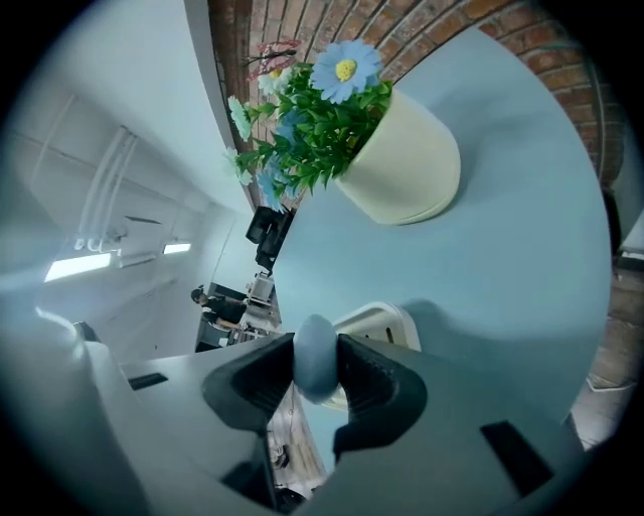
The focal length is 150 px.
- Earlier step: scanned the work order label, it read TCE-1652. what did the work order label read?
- TCE-1652
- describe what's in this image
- A gripper holds a pale oval object above a light-coloured table with a cream dish and a pot of blue and white flowers, with a brick wall and a room behind.
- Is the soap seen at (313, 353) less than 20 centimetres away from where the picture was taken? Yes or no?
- Yes.
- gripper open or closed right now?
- It's closed around a pale oval object.
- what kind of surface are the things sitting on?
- They're on a smooth, pale tabletop with a rounded edge.
